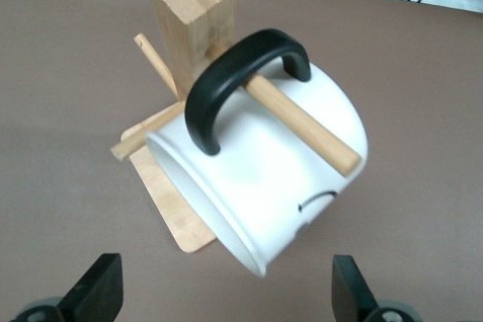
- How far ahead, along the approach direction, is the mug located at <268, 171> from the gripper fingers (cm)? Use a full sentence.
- The forward distance from the fingertips along the gripper's pointing direction to the mug located at <268, 171> is 1.8 centimeters.
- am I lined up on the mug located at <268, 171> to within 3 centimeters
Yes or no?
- No.
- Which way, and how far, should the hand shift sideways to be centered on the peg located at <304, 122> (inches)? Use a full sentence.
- The left/right displacement of the peg located at <304, 122> relative to the tool tip is 1.2 inches to the right.
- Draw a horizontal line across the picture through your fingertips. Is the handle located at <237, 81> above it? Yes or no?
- Yes.
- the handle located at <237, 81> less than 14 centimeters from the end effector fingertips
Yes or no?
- Yes.
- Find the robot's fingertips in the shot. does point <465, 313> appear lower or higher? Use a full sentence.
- Point <465, 313> is lower in the shot.
